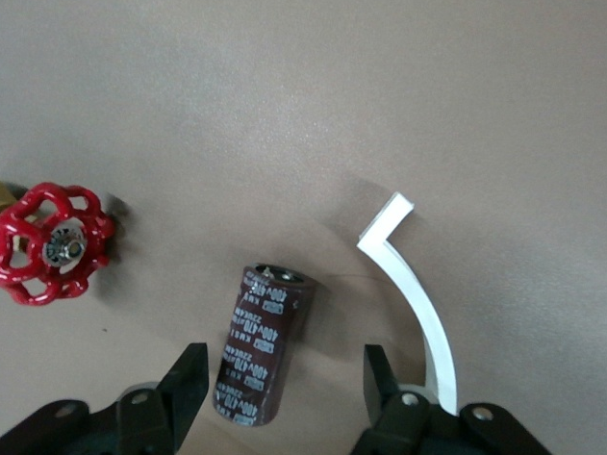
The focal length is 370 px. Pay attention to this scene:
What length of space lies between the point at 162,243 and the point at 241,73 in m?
0.086

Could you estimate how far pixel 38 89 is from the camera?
17.7 cm

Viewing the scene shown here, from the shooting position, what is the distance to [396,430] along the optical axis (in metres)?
0.092

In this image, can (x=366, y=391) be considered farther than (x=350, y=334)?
No

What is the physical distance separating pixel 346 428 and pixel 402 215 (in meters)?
0.104

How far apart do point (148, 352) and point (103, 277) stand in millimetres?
43

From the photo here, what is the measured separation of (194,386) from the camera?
14.2 centimetres

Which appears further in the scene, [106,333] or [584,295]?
[106,333]

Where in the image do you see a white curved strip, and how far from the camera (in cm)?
(415, 294), 14.4 cm

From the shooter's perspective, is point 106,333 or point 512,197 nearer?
point 512,197

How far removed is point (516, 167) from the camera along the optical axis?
15.5 cm

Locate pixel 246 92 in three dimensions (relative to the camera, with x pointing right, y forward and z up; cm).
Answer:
(-2.5, 16.6, 6.0)

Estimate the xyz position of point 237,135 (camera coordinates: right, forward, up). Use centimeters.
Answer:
(-3.0, 16.8, 4.1)

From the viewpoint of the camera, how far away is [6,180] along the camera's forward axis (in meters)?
0.183

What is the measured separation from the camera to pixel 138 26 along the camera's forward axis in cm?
16.9

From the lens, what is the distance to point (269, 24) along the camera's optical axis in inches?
6.39

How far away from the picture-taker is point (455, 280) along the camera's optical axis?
0.528ft
